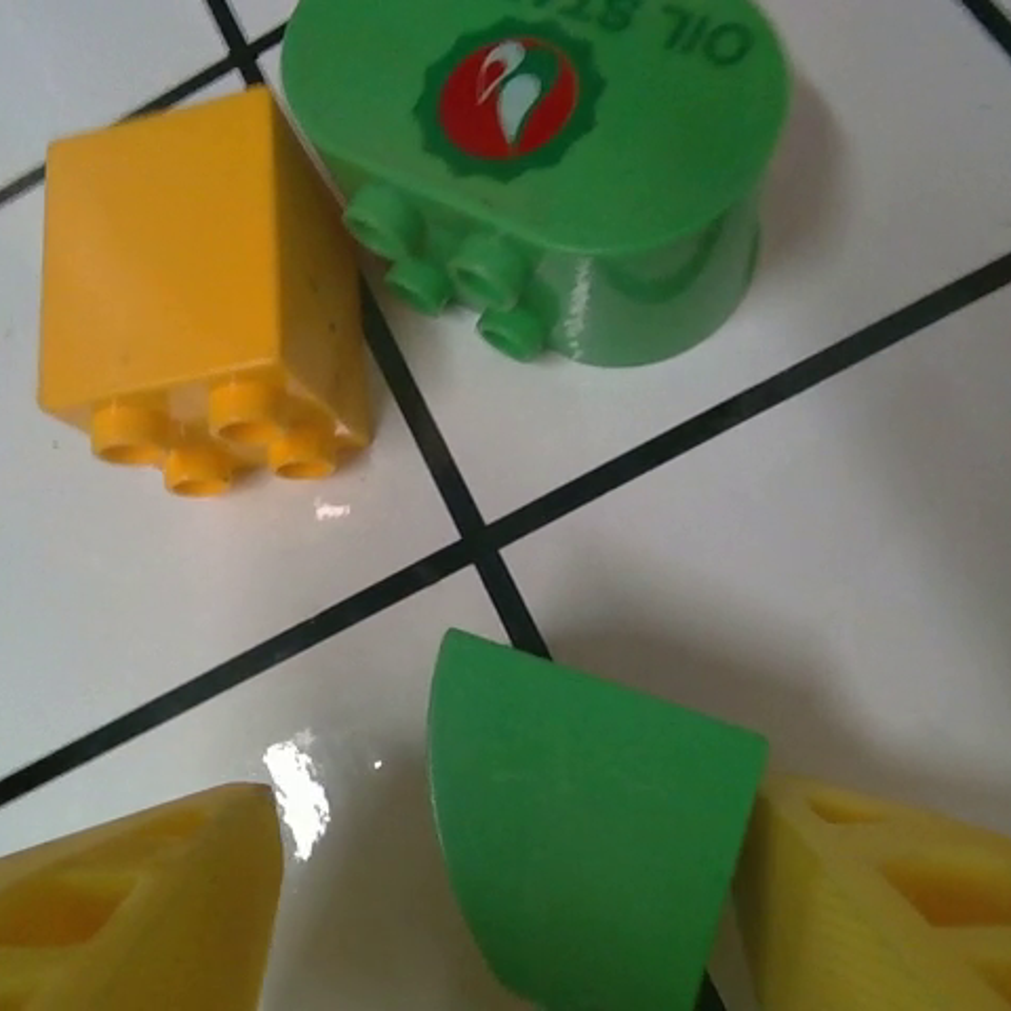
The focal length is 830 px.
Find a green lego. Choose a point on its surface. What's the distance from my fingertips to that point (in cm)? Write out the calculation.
Where the fingertips would meet: pixel (500, 821), depth ≈ 9.3 cm
Green lego: pixel (592, 801), depth ≈ 7.5 cm
Forward = object depth − fingertip depth = 7.5 − 9.3 = -1.8 cm
Right of the fingertips ≈ 0.8 cm
Down from the fingertips ≈ -0.8 cm
Total distance = √(forward² + right² + down²) = √((-1.8)² + 0.8² + (-0.8)²) = 2.1 cm
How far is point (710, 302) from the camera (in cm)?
10.8
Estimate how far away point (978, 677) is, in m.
0.099
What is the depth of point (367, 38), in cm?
10.0
